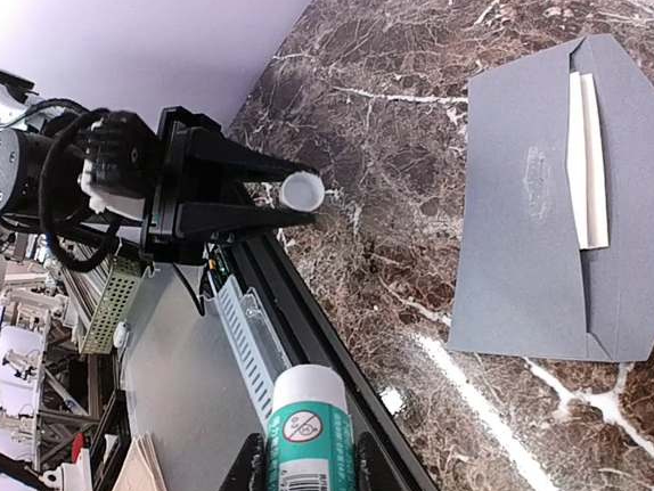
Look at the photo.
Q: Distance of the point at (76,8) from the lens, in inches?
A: ~19.0 in
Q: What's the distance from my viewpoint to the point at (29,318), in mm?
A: ~3115 mm
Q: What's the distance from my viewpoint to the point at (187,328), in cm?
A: ~53.8 cm
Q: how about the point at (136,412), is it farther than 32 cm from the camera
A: Yes
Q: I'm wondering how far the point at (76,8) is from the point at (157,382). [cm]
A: ~65.2 cm
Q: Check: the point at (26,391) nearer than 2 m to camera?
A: No
